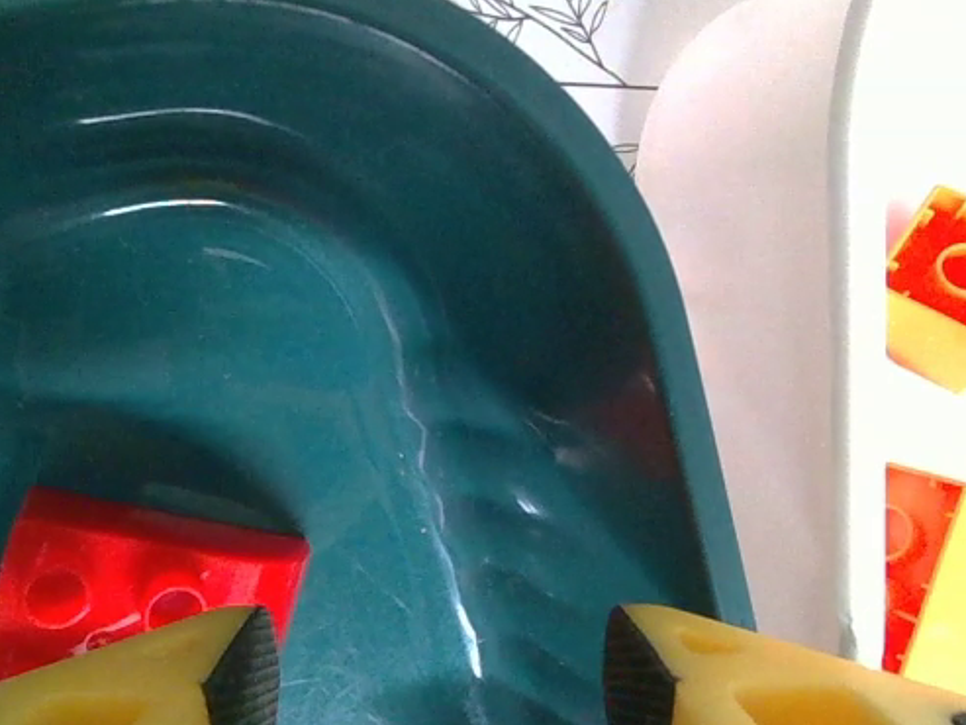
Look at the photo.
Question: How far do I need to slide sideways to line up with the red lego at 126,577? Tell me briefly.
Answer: From here, 1.8 in to the left.

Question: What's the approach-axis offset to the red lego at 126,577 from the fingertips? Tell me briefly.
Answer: 0.7 in forward.

